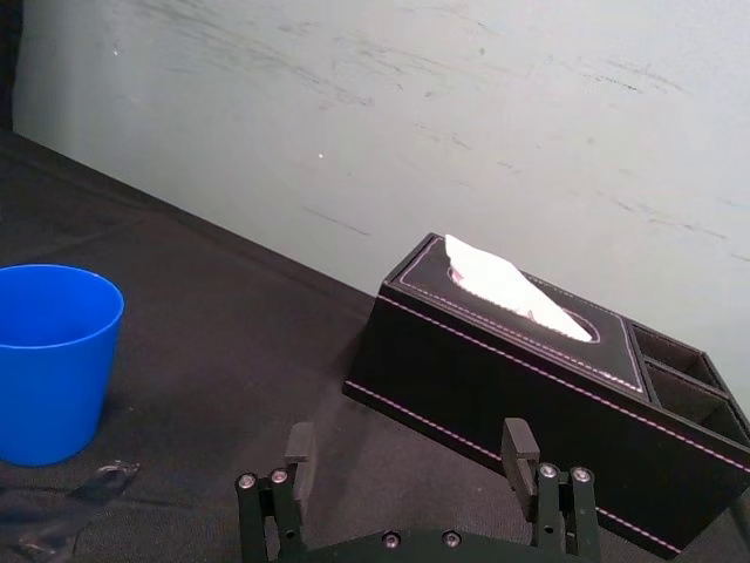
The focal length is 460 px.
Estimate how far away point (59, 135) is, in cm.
85.6
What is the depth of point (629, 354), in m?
0.312
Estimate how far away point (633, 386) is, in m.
0.276
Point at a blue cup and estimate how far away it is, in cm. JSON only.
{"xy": [61, 311], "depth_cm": 23.7}
